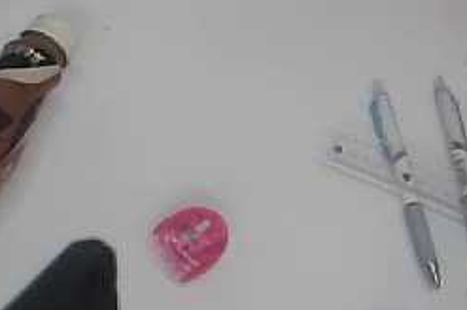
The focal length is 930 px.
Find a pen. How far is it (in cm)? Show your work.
Position in the image: (380, 104)
Edge pixels: (372, 85), (438, 286)
Apparent size = √((438 − 372)² + (286 − 85)²) = 212 px
Actual size ≈ 14.6 cm
Distance = focal length × actual size ÷ apparent size = 930 × 14.6 ÷ 212 = 64.0 cm
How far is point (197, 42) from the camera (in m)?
0.63
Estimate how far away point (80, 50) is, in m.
0.60
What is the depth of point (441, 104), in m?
0.66
